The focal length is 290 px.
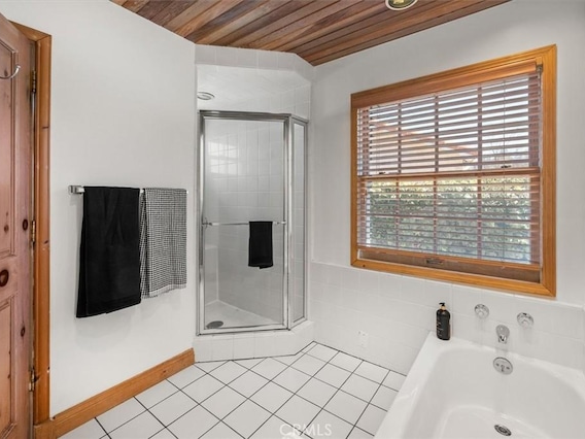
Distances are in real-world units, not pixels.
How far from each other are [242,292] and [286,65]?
6.93 feet

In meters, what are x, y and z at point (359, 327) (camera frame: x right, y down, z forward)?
(0.55, 0.87, 2.31)

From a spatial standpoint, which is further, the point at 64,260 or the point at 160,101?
the point at 160,101

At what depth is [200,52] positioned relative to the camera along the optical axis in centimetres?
225

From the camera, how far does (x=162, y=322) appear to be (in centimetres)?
208

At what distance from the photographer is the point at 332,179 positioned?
8.12ft

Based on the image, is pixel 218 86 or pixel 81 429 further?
pixel 218 86

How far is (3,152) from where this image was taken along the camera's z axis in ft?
4.33

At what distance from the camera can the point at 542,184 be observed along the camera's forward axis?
158cm

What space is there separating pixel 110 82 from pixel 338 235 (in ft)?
6.18

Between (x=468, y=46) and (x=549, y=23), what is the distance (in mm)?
397

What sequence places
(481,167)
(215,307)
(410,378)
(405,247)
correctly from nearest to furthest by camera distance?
1. (410,378)
2. (481,167)
3. (405,247)
4. (215,307)

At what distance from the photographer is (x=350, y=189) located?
2361 mm

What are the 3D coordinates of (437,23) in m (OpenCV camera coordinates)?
(0.97, -1.30, 1.89)

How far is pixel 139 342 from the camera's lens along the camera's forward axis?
1947 mm

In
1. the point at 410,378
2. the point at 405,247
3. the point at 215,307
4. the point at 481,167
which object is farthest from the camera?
the point at 215,307

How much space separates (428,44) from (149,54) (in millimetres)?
1887

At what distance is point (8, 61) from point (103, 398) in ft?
5.94

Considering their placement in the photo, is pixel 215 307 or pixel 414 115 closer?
pixel 414 115

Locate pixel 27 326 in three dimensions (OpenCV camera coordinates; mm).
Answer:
(-1322, 534, 1505)

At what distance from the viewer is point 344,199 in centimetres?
241

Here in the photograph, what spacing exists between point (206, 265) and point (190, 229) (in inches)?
17.2

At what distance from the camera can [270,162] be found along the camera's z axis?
274cm
